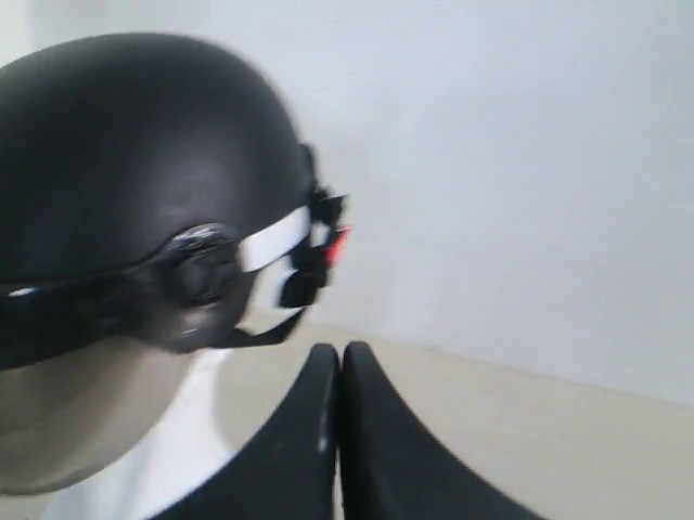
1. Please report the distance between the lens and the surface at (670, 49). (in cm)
51.1 cm
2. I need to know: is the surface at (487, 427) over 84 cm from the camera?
no
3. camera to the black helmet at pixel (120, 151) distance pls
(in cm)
22.7 cm
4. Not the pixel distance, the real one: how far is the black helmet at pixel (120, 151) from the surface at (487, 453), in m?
0.480 m
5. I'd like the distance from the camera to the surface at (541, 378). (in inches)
26.9 in
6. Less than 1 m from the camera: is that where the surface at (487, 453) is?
yes
